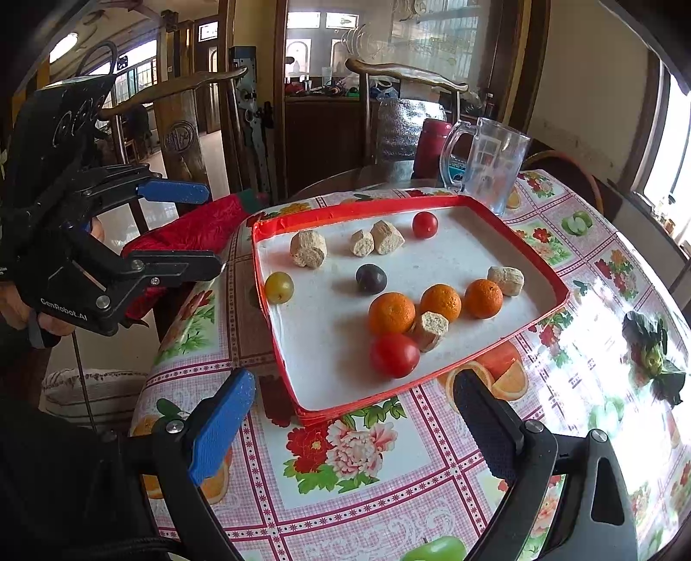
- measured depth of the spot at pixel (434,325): 0.186 m
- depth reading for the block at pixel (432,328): 0.185 m
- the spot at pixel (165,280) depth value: 0.108 m
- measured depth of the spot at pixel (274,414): 0.162 m
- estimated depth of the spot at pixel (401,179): 0.511 m
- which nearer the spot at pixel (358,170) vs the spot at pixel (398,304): The spot at pixel (398,304)
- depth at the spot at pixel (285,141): 1.058 m
